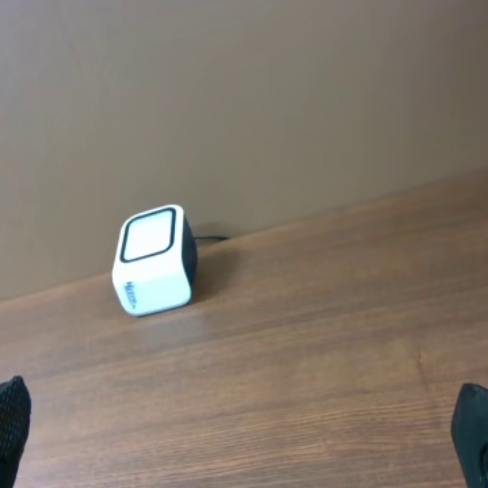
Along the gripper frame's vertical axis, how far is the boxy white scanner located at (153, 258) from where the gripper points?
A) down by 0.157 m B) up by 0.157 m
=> A
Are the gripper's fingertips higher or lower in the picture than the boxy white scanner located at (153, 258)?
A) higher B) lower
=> B
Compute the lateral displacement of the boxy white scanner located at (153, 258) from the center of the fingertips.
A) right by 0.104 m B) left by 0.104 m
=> B
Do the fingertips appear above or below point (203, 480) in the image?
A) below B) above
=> B
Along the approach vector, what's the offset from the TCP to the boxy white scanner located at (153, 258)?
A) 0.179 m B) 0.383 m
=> B
